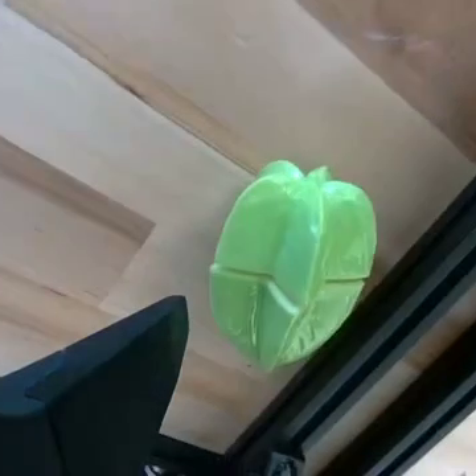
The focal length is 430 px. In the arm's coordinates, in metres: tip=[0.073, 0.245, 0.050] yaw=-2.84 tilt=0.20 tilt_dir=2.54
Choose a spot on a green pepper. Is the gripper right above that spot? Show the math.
Green pepper: at (296, 266)
Spot straight below the gripper: (329, 264)
Offset right in the picture ≈ -0.010 m
Offset up in the picture ≈ 0.001 m
Picture right, in the arm's axes = (cos(yaw), sin(yaw)) = (cos(-2.84), sin(-2.84)) = (-0.955, -0.297)
Picture up, in the arm's axes = (-sin(yaw), cos(yaw)) = (0.297, -0.955)
Move = offset right × picture right + offset up × picture up = -0.010 × (-0.955, -0.297) + 0.001 × (0.297, -0.955) = (0.010, 0.002) m
Goal = tip + move = (0.073, 0.245) + (0.010, 0.002) = (0.083, 0.247) m
Length of the move = √(0.010² + 0.002²) = 0.010 m
Lined up (within 0.02 m)? 0.010 < 0.02, so yes
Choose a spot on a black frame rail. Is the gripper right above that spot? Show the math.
Black frame rail: at (471, 266)
Spot straight below the gripper: (329, 264)
Offset right in the picture ≈ 0.059 m
Offset up in the picture ≈ -0.019 m
Picture right, in the arm's axes = (cos(yaw), sin(yaw)) = (cos(-2.84), sin(-2.84)) = (-0.955, -0.297)
Picture up, in the arm's axes = (-sin(yaw), cos(yaw)) = (0.297, -0.955)
Move = offset right × picture right + offset up × picture up = 0.059 × (-0.955, -0.297) + (-0.019) × (0.297, -0.955) = (-0.062, 0.001) m
Goal = tip + move = (0.073, 0.245) + (-0.062, 0.001) = (0.011, 0.246) m
Length of the move = √((-0.062)² + 0.001²) = 0.062 m
Lined up (within 0.02 m)? 0.062 ≥ 0.02, so no
